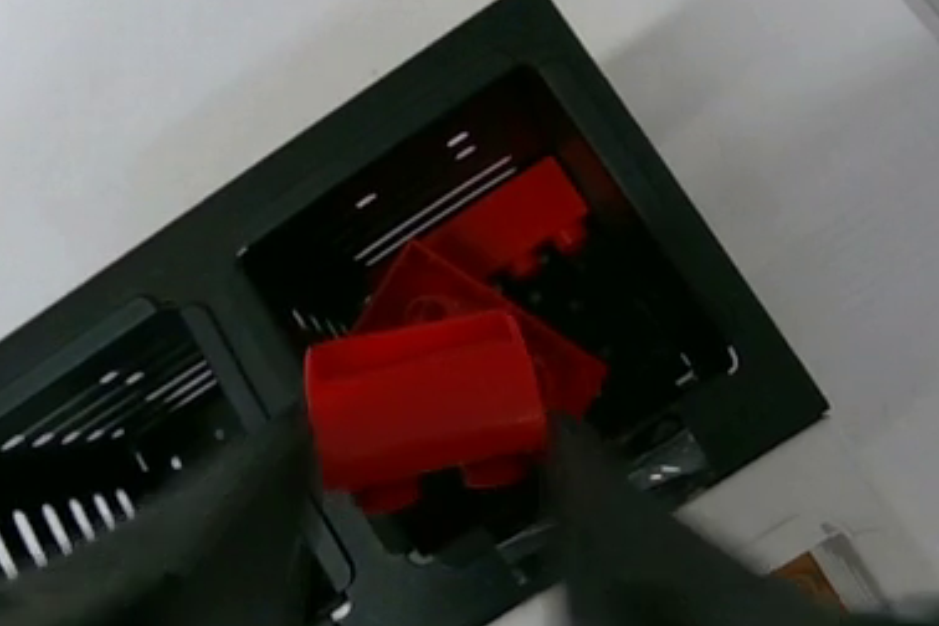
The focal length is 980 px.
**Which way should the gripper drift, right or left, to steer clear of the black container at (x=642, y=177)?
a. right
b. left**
b. left

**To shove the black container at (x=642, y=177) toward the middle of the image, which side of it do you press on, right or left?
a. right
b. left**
a. right

